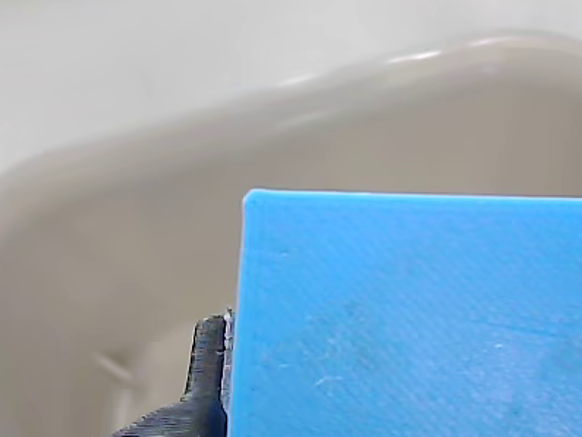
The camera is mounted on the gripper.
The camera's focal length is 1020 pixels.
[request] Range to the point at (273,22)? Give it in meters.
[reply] The point at (273,22) sits about 0.346 meters away.
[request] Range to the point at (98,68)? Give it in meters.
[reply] The point at (98,68) sits about 0.344 meters away.
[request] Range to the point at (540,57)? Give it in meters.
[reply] The point at (540,57) sits about 0.274 meters away.
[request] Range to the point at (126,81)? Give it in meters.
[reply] The point at (126,81) sits about 0.342 meters away.
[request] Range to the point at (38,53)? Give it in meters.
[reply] The point at (38,53) sits about 0.348 meters away.
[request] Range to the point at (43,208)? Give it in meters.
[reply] The point at (43,208) sits about 0.260 meters away.
